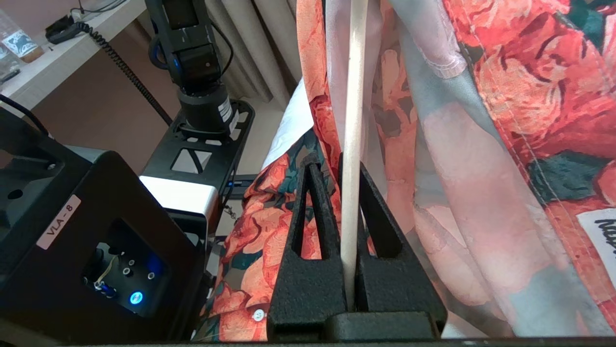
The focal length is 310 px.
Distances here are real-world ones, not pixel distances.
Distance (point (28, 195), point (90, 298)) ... 11.5 centimeters.
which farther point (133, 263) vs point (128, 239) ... Point (133, 263).
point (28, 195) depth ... 22.1 centimeters.
